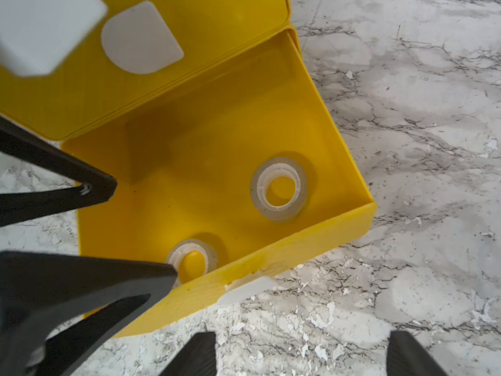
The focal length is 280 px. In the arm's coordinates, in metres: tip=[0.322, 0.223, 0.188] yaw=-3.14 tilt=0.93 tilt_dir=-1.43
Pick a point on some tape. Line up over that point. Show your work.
Tape: pixel (278, 168)
Where the gripper would land: (330, 344)
Gap right in the picture ≈ -0.030 m
Gap up in the picture ≈ 0.117 m
Picture right, in the arm's axes = (cos(yaw), sin(yaw)) = (cos(-3.14), sin(-3.14)) = (-1.000, -0.002)
Picture up, in the arm's axes = (-sin(yaw), cos(yaw)) = (0.002, -1.000)
Move = gap right · picture right + gap up · picture up = -0.030 · (-1.000, -0.002) + 0.117 · (0.002, -1.000) = (0.030, -0.117) m
New position = tip + move = (0.322, 0.223) + (0.030, -0.117) = (0.352, 0.106) m
Length of the move = √(0.030² + (-0.117)²) = 0.121 m
Already lined up (within 0.02 m)? 0.121 ≥ 0.02, so no
